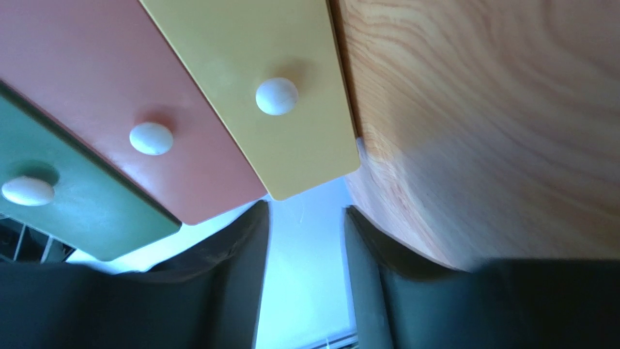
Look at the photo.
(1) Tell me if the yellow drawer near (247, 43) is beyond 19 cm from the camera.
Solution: Nope.
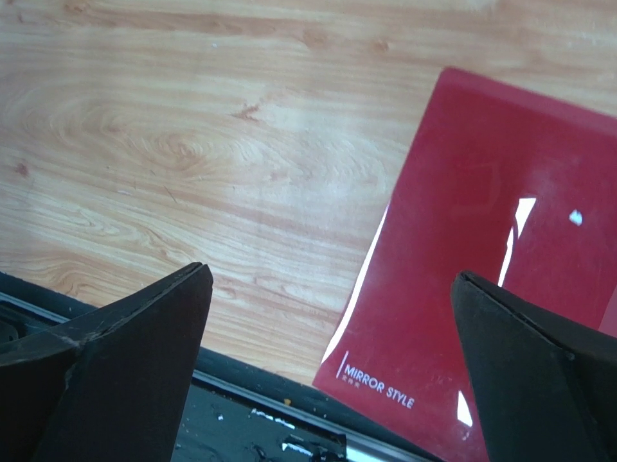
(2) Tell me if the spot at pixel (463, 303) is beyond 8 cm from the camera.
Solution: Yep.
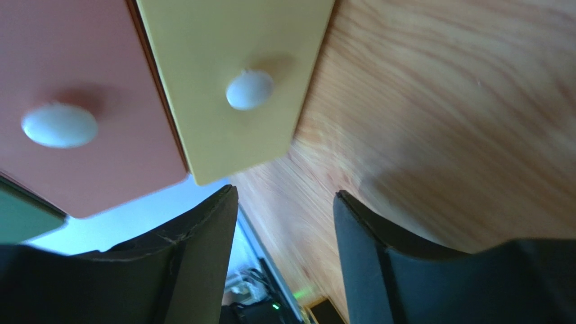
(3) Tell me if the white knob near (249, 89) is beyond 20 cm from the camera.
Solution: Nope.
